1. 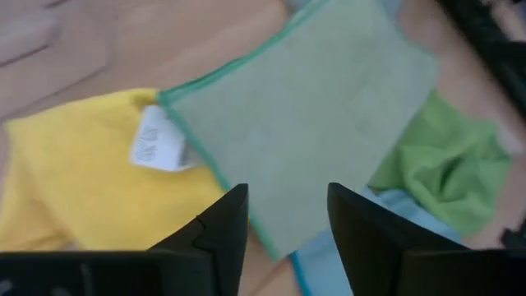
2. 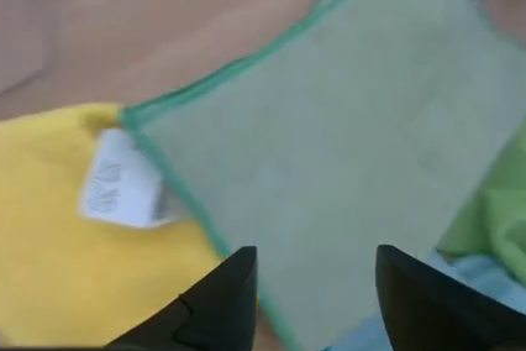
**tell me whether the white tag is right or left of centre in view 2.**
left

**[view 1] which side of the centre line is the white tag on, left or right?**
left

